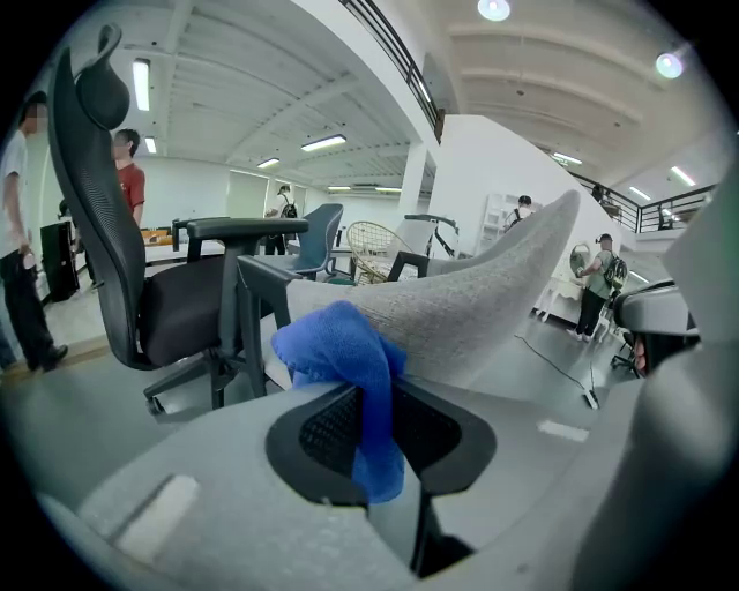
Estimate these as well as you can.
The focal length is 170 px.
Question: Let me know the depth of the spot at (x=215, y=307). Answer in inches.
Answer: 12.9 inches

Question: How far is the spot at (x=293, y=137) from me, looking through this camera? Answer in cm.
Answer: 294.0 centimetres

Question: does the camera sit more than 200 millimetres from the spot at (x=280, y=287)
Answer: no

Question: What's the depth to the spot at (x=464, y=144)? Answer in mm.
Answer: 2668 millimetres

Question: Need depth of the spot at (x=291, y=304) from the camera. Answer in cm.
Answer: 13.0 centimetres

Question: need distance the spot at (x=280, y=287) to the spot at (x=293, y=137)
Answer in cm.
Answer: 472.8 centimetres

